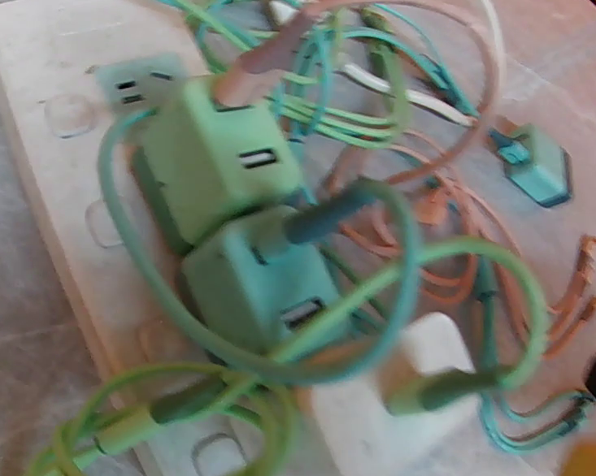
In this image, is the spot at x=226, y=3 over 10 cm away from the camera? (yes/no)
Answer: Yes.
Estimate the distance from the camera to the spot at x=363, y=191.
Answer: 11.8 cm.
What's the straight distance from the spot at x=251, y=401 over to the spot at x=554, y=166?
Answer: 27.0 cm.
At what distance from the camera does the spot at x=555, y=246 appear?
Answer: 34.5 cm.
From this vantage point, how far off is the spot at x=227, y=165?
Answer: 13.8 cm.
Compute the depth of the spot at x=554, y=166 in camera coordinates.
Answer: 31.6 cm.
